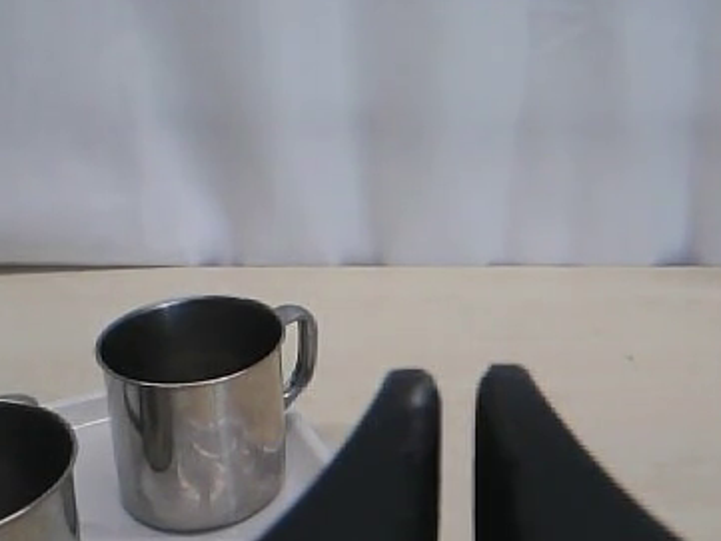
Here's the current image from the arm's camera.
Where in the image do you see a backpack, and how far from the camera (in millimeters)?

not in the image

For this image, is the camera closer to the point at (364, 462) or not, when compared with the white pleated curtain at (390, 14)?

yes

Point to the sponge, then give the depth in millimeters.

not in view

